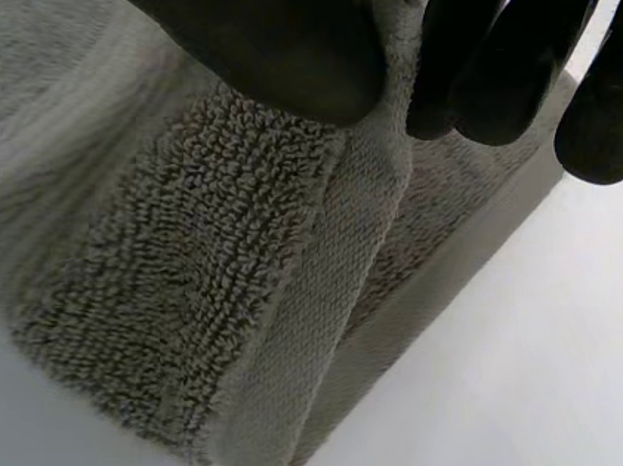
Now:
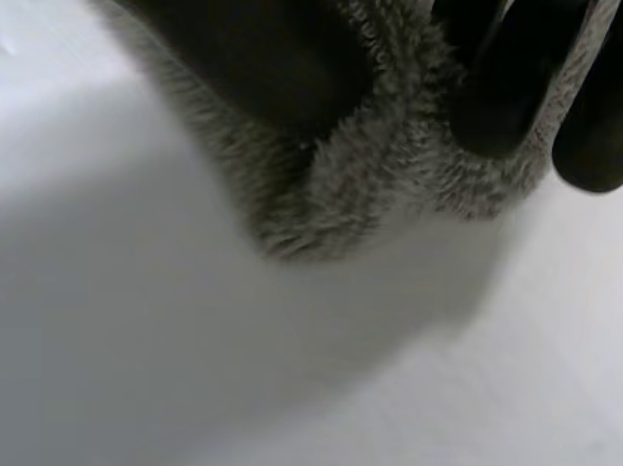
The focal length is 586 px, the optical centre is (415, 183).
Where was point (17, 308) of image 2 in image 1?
out of view
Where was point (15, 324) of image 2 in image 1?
out of view
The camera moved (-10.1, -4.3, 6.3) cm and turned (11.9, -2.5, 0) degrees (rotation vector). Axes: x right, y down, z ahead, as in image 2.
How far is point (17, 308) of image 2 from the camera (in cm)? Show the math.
Same point in image 1: out of view, so can't triangulate
Estimated depth ≈ 19.6 cm
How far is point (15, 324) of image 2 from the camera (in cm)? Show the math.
Same point in image 1: out of view, so can't triangulate
Estimated depth ≈ 19.4 cm
